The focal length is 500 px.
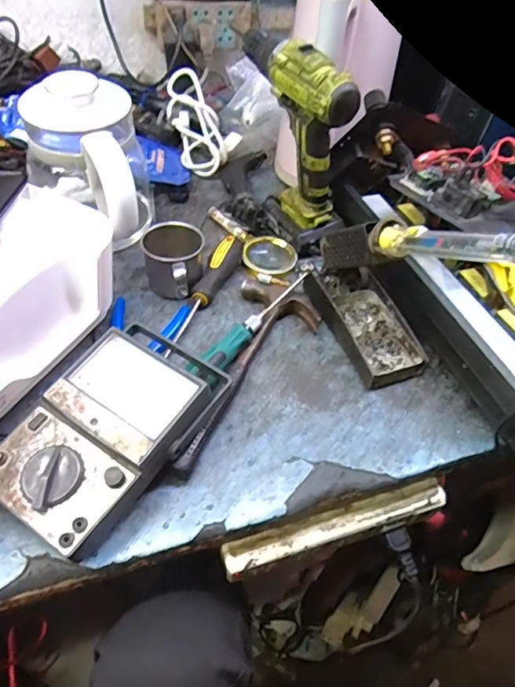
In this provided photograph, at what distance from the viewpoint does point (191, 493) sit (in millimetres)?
423

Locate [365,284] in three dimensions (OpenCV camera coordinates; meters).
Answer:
(0.126, -0.069, 0.578)

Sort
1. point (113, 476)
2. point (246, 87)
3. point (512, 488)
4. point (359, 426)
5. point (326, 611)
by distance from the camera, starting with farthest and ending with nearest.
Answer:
point (512, 488)
point (326, 611)
point (246, 87)
point (359, 426)
point (113, 476)

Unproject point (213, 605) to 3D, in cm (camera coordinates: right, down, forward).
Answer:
(-3.7, 22.3, 42.2)

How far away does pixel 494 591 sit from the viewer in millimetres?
1160

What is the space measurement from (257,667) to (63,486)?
883 millimetres

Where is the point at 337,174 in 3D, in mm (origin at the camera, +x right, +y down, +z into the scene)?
(103, -218, 638)

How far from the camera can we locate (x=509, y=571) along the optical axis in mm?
1181

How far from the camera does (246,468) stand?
44.3cm

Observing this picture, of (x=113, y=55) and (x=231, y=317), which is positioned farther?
(x=113, y=55)

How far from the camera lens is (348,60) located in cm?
61.0

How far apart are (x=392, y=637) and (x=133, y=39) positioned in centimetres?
127.0

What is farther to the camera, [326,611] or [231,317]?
[326,611]

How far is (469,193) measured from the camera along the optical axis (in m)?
0.52

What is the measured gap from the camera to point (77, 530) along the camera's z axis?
0.36 meters

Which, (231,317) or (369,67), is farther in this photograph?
(369,67)

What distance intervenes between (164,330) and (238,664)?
1.030 ft

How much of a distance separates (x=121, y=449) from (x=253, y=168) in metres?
0.52

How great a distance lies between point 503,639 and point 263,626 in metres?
0.54

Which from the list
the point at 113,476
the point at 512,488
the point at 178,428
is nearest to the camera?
the point at 113,476

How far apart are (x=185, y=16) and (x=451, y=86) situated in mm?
433

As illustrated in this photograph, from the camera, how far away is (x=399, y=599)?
1.08 metres

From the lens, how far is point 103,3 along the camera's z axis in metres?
0.80
